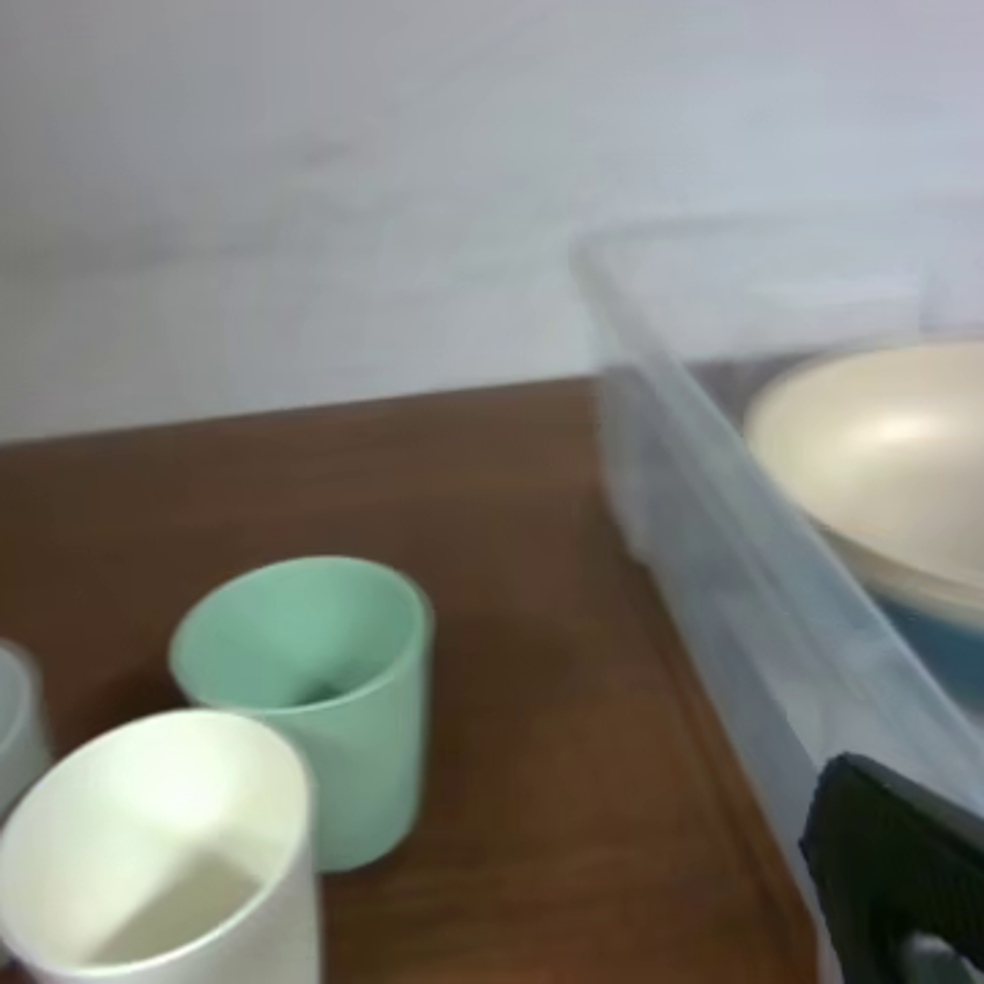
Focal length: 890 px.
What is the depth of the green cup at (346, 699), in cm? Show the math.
True size: about 9.4 cm
Endpoints: (249, 573), (420, 793)
Apparent size = sqrt((420 - 249)^2 + (793 - 573)^2) = 279 px
Depth = focal length * true size / apparent size = 890 * 9.4 / 279 = 30.0 cm
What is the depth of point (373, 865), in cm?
29.8
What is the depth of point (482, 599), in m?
0.417
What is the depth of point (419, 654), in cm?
27.0
